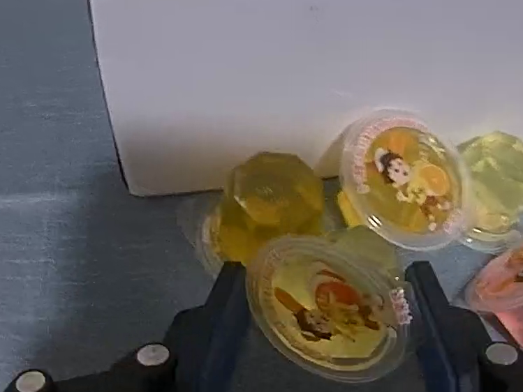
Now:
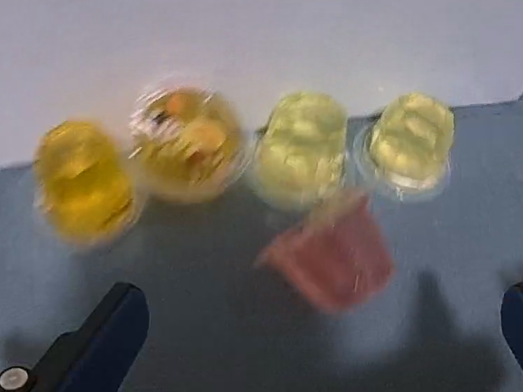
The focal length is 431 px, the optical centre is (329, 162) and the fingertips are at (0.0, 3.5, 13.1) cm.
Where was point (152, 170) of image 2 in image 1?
[377, 213]
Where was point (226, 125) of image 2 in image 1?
[448, 167]
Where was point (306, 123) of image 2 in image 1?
[495, 165]
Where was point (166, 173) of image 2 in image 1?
[391, 217]
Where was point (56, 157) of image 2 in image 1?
[252, 192]
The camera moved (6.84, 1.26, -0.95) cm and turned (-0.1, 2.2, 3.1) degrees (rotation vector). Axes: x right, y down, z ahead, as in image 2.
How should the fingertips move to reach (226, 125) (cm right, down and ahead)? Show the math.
Same point in image 1: (448, 167)
Lens distortion: small
Corrected for the turn = (448, 167) rotated by (0.1, -2.2, -3.1) degrees = (430, 160)
Disparity in x = 430 - 226 = 204 px
Pixels from centre = 430 - 329 = 101 px
Depth = (focal length * move right - pixels from centre * move ahead) / disparity = (431 * 6.84 - 101 * (-0.95)) / 204 = (2948.04 - (-95.95)) / 204 = 3043.99 / 204 = 14.9 cm
Right of the camera = (x - centre x) * depth / focal length = (226 - 329) * 14.9 / 431 = -3.6 cm
Down from the camera = (y - centre y) * depth / focal length = (125 - 162) * 14.9 / 431 = -1.3 cm
Offset = (right, down, depth) - fingertips = (-3.6, -1.3, 14.9) - (0.0, 3.5, 13.1) = (-3.6, -4.8, 1.8) cm
Would the fingertips close on that exact spot? no
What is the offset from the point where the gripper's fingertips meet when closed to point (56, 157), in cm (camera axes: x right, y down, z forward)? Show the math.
Same point in image 1: (252, 192)
Lens distortion: too large to triangulate
Depth by eye ~ 12.2 cm
Right of the camera ~ -9.0 cm
Down from the camera ~ -0.2 cm
Offset = (right, down, depth) - fingertips = (-9.0, -0.2, 12.2) - (0.0, 3.5, 13.1) = (-9.0, -3.7, -0.9) cm
Would the fingertips close on that exact spot? no
